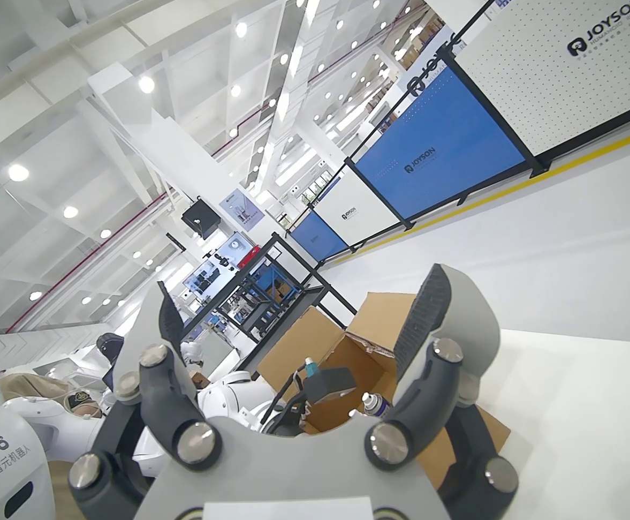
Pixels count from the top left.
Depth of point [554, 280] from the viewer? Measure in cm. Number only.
120.0

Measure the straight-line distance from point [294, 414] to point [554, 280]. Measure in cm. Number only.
145.5

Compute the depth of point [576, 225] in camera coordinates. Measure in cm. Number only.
130.9

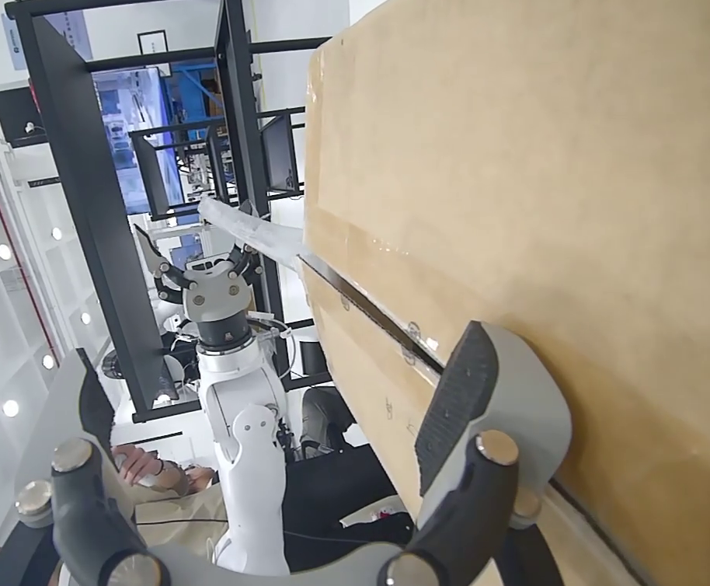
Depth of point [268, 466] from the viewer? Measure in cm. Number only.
41.6

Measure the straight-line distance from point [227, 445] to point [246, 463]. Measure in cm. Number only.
3.0

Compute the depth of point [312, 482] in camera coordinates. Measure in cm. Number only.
78.9

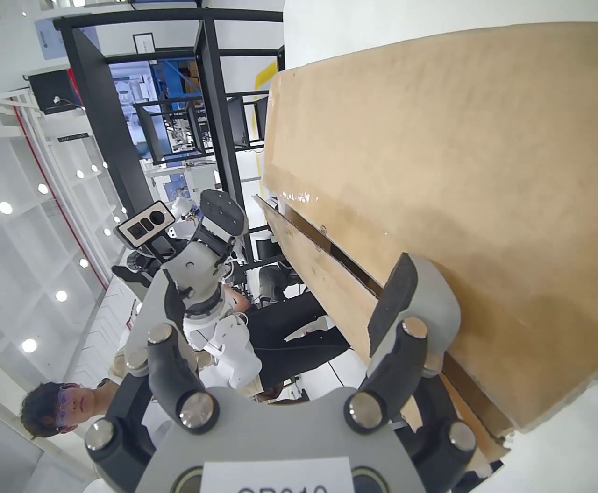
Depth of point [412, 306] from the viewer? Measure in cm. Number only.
7.4

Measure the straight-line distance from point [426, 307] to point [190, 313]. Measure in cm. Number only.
29.7

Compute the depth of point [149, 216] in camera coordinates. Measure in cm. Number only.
27.6

